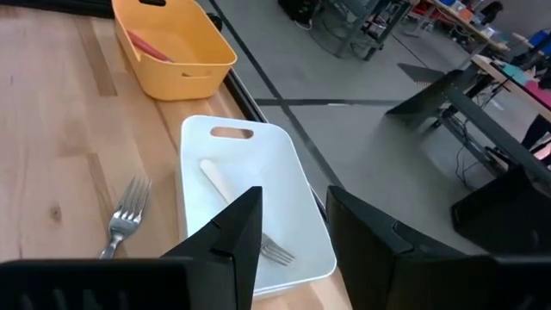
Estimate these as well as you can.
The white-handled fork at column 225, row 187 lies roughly 10.4 inches from the fingertips.
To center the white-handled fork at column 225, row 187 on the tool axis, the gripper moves 2.9 inches left and 4.5 inches down.
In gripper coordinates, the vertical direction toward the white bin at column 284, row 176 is down.
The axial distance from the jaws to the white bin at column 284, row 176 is 9.1 inches.
